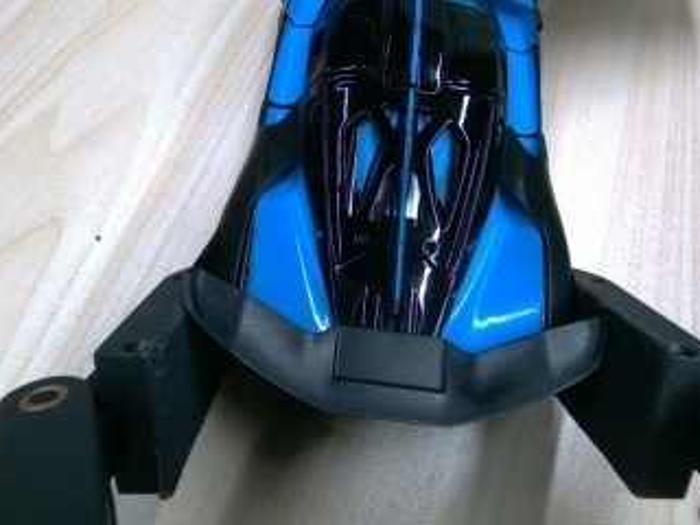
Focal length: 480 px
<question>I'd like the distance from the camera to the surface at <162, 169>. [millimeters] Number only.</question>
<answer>124</answer>
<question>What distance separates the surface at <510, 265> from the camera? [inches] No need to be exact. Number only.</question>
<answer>3</answer>
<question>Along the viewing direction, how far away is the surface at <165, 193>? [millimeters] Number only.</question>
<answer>121</answer>
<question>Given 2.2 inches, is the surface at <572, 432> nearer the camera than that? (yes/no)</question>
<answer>No</answer>
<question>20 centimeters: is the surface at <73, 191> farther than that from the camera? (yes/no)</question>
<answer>No</answer>
